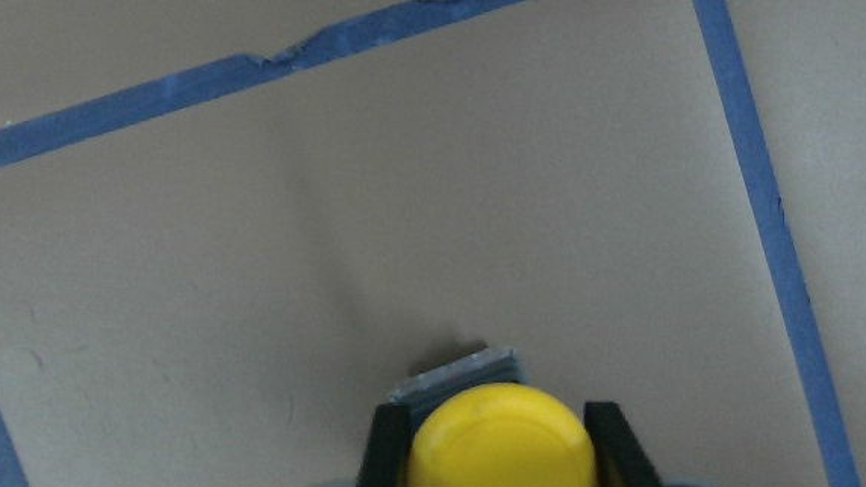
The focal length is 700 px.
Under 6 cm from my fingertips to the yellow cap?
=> yep
